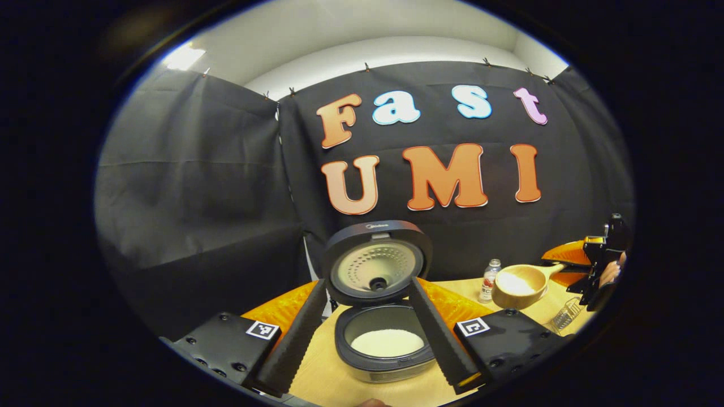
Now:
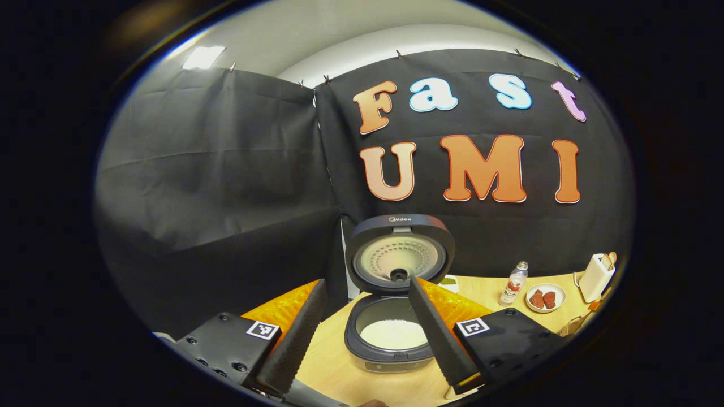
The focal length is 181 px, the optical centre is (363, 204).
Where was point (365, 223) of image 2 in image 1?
[339, 233]
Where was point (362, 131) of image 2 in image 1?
[324, 145]
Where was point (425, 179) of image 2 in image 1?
[388, 191]
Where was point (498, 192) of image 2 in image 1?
[460, 198]
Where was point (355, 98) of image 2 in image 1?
[319, 112]
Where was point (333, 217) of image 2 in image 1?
[296, 235]
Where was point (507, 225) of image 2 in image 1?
[472, 229]
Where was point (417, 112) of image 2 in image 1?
[379, 125]
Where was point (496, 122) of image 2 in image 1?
[456, 132]
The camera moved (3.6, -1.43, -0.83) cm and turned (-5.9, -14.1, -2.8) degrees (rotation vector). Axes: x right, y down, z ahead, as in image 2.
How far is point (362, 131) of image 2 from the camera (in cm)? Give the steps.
Same point in image 1: (324, 145)
Lens distortion: too large to triangulate
Depth by eye ~ 92.6 cm
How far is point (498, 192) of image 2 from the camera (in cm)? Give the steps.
Same point in image 1: (460, 198)
Lens distortion: too large to triangulate
Depth by eye ~ 57.4 cm
